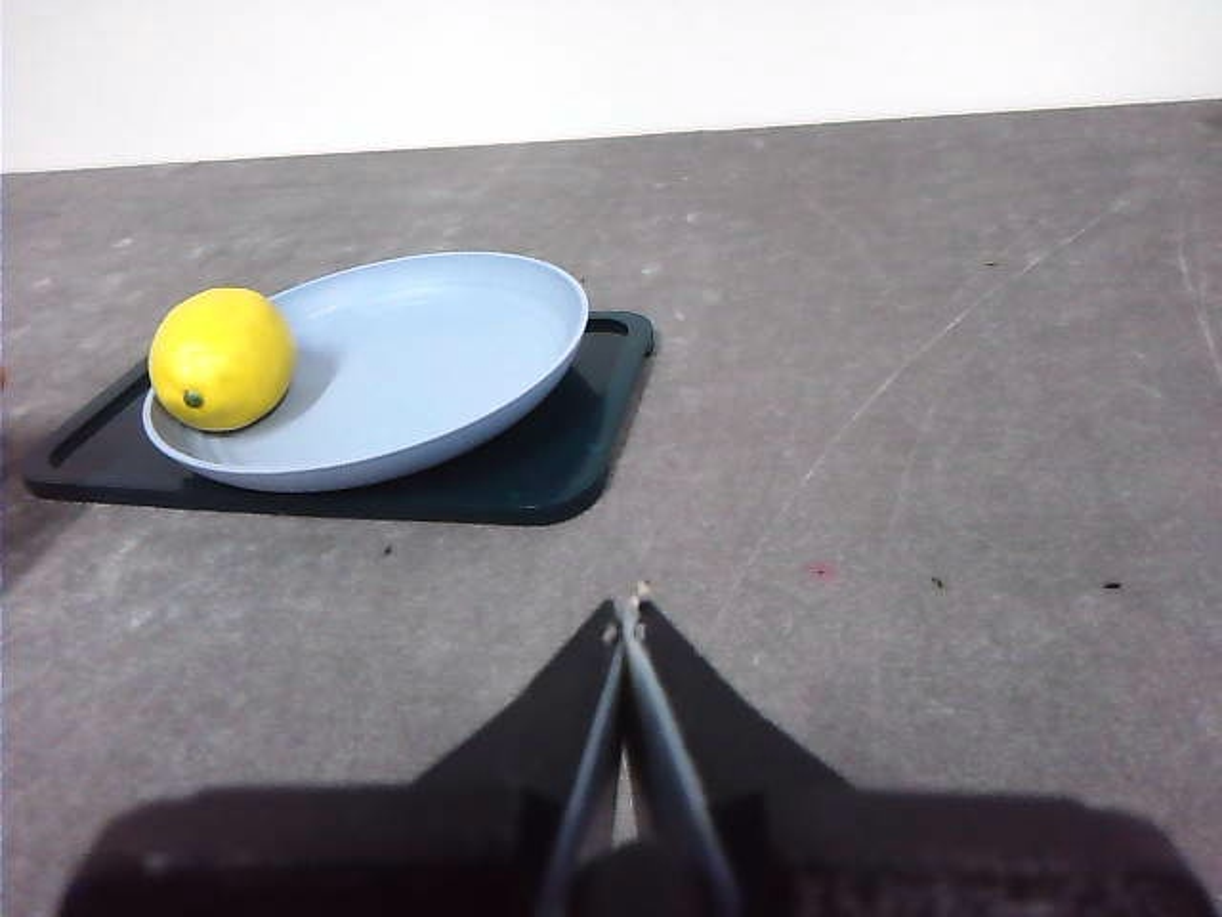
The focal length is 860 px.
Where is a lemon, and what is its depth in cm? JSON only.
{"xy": [222, 358], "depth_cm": 36.0}
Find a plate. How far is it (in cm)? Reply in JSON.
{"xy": [440, 354], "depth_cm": 42.3}
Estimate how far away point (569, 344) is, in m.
0.365
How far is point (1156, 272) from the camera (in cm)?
43.4
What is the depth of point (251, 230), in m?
0.641
